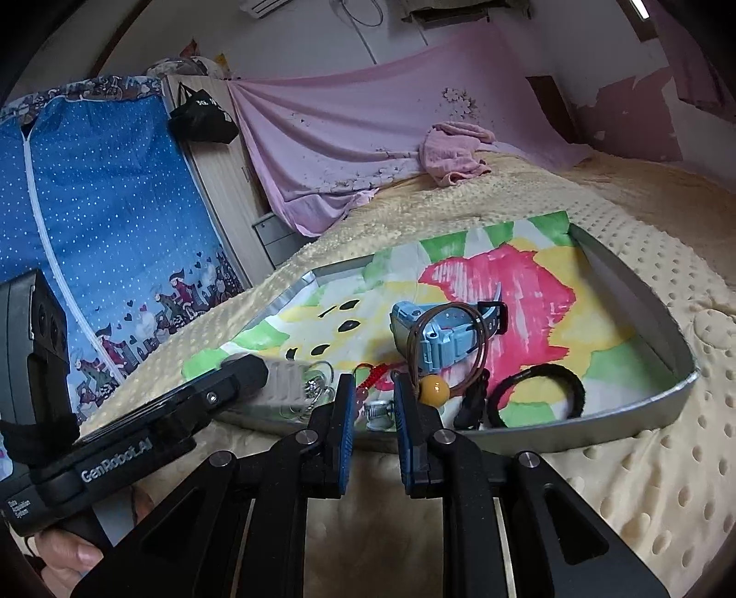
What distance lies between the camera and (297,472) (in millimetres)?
62

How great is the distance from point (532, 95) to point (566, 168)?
23.37 inches

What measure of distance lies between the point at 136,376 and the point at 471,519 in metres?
0.449

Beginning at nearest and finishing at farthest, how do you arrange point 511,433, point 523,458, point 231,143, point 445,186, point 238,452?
1. point 523,458
2. point 511,433
3. point 238,452
4. point 445,186
5. point 231,143

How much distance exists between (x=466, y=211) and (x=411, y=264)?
0.295m

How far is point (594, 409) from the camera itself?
0.340 ft

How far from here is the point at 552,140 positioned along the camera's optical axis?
1079 mm

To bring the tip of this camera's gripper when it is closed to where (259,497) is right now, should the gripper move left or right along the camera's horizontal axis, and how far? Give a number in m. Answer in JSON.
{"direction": "left", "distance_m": 0.027}

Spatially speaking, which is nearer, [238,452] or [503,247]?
[238,452]

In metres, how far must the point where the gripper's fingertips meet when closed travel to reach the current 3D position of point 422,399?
0.028

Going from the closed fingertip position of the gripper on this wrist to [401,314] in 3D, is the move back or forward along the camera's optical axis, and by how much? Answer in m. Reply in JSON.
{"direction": "forward", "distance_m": 0.051}

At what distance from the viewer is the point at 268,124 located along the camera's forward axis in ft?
4.425

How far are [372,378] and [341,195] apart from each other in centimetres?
120.4

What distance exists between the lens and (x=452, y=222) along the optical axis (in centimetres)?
48.9

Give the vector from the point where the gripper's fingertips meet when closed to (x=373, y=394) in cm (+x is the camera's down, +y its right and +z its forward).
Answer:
(1.9, 0.1, 5.2)

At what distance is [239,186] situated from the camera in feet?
4.388

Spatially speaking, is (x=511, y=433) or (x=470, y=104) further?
(x=470, y=104)

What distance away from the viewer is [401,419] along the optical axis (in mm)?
89

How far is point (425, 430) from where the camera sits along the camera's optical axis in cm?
8.4

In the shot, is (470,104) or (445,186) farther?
(470,104)

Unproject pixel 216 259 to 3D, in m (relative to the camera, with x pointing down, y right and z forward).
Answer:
(-0.213, -0.647, 1.054)

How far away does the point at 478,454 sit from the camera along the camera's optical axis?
0.068 metres

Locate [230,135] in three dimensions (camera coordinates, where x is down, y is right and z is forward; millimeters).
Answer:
(-915, -730, 1142)

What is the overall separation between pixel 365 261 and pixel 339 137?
4.254 feet

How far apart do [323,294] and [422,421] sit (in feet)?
0.978

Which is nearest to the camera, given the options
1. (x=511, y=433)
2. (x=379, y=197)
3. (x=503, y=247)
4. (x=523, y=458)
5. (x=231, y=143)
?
(x=523, y=458)

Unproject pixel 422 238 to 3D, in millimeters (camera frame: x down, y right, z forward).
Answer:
(-118, 87, 453)
